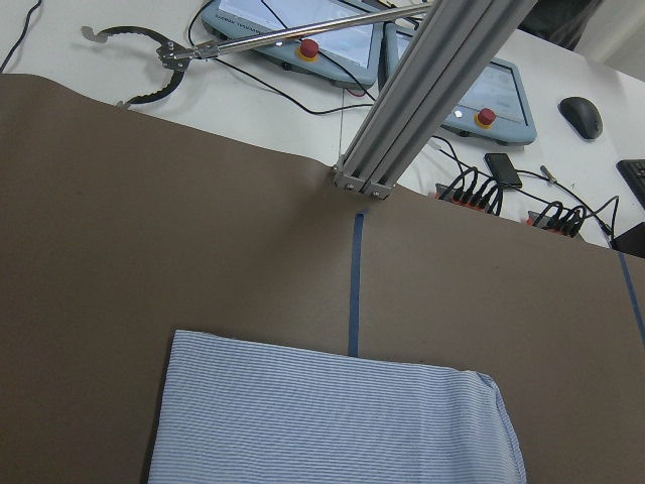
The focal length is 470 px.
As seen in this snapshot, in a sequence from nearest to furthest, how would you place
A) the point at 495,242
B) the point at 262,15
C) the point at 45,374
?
the point at 45,374 < the point at 495,242 < the point at 262,15

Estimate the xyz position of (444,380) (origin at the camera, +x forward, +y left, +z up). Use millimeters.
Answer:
(455, -118, -132)

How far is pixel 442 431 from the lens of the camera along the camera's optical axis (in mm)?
430

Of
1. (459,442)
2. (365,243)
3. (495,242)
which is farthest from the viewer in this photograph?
(495,242)

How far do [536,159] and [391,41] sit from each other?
0.35 metres

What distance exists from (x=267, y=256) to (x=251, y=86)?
37.3 cm

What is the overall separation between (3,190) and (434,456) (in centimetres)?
45.0

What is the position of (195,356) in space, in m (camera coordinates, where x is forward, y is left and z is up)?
(0.395, 0.108, -0.094)

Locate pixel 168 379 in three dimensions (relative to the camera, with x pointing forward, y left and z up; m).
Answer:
(0.379, 0.125, -0.109)

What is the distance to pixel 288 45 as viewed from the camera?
750 mm

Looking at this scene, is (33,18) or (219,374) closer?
(219,374)

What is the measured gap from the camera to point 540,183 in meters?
0.84

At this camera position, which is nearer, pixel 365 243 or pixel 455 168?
pixel 365 243

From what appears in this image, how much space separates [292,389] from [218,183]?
0.737 feet

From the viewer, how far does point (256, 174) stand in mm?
513

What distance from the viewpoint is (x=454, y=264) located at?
0.55 metres

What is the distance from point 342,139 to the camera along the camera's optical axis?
73.8cm

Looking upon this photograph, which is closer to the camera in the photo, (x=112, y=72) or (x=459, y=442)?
(x=459, y=442)

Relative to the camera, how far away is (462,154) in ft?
2.65

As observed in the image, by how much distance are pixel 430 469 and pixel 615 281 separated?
39.2 centimetres

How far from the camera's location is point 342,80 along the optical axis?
0.77 meters

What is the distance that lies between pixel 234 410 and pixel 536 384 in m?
0.32

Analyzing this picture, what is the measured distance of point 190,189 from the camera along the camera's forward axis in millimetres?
477
